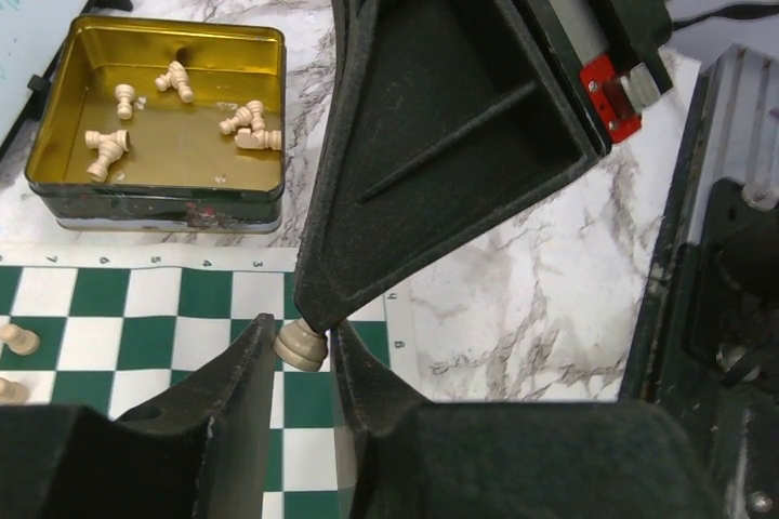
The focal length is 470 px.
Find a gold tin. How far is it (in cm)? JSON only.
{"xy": [115, 53], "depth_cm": 40.7}
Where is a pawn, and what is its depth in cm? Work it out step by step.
Position in the image: (299, 345)
Endpoints: (279, 333), (325, 358)
Apparent span = √((325 − 279)² + (358 − 333)²) = 52 px
Physical span ≈ 1.5 cm
Depth = focal length × physical span / apparent span = 470 × 1.5 / 52 = 13.6 cm
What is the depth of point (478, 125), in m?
0.111
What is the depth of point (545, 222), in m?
0.400
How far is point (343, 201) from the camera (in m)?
0.120
